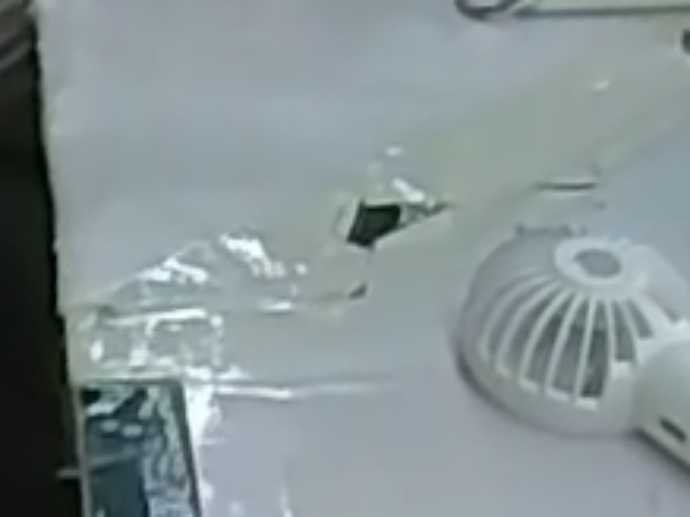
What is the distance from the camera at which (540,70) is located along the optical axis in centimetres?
63.8

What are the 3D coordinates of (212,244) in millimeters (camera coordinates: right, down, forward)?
(-35, -4, 522)

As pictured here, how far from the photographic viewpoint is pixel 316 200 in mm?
547

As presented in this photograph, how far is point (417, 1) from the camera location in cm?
66.2

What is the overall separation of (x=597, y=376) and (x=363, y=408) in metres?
0.06

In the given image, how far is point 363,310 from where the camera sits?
51.3cm

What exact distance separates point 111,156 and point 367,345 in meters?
0.11

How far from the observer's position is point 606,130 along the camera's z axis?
0.60 meters

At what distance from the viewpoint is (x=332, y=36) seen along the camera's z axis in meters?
0.63

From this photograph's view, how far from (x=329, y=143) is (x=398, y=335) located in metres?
0.09

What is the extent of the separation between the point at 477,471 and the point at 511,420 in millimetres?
18

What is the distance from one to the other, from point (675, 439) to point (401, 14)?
235 millimetres

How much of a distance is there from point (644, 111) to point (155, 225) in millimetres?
177

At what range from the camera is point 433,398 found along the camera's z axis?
48.7 centimetres

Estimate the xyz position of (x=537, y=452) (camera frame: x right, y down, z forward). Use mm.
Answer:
(46, 47, 472)

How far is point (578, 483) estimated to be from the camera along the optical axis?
46.1cm

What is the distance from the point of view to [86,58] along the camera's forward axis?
606 mm

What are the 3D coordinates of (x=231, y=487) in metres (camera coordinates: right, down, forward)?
(-0.026, 0.052, 0.450)
